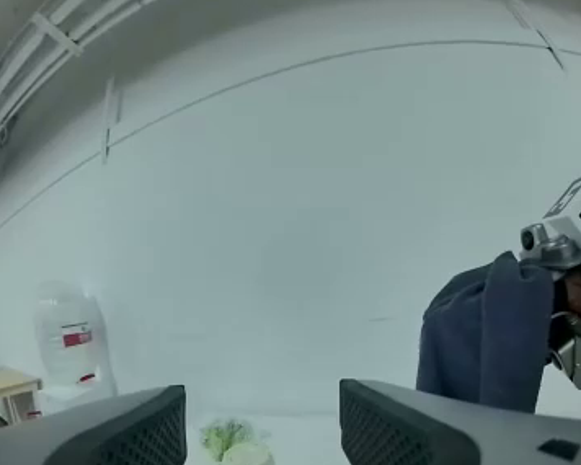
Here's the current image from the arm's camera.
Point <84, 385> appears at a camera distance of 78.4 cm.
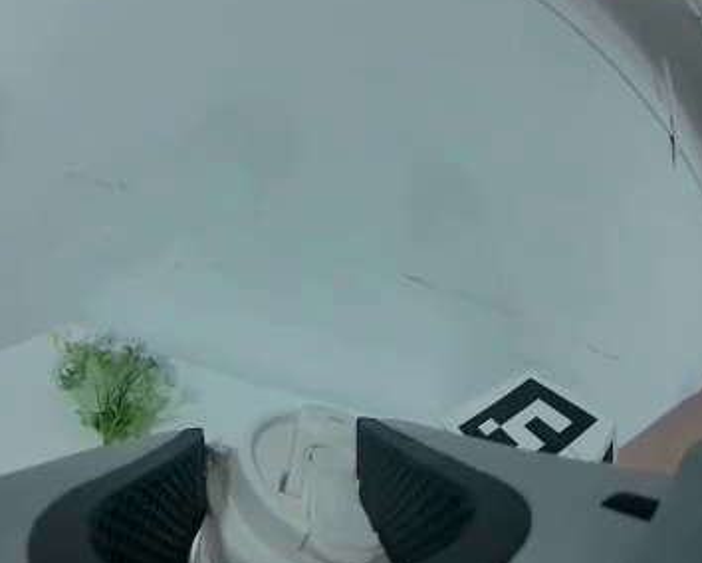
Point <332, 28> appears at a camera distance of 59.5 cm.
